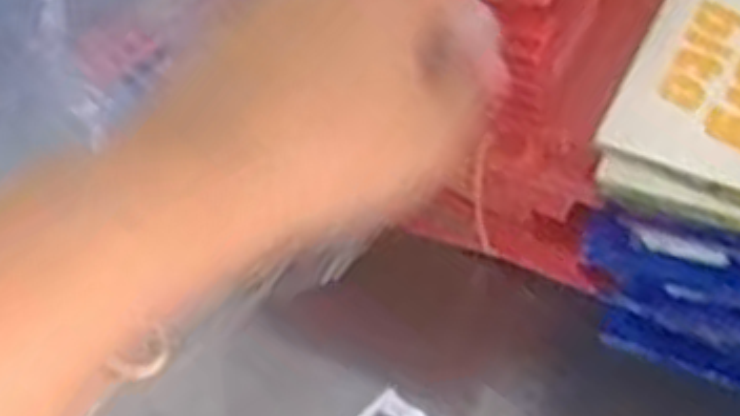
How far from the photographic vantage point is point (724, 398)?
2.056 ft

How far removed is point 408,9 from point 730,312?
29.0cm

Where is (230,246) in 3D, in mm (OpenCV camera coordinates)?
(-34, 9, 330)

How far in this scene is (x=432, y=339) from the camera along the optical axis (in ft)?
2.274

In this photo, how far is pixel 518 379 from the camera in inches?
26.81

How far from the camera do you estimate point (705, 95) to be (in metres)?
0.569

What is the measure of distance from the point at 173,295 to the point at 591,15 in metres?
0.358

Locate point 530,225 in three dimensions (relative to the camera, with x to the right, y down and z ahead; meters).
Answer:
(0.075, 0.008, 0.633)

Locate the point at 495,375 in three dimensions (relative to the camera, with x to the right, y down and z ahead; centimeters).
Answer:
(6.2, 8.3, 68.5)

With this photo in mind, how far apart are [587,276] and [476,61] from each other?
259 millimetres

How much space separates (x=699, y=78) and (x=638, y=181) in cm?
5.7

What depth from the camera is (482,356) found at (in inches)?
27.02

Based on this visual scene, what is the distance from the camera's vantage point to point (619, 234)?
1.955ft

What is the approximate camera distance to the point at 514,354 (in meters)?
0.681

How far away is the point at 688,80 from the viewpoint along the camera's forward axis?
0.575 metres

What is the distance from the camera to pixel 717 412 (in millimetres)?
628

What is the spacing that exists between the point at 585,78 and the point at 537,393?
0.536 ft

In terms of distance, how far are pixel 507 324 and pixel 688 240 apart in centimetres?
13.0
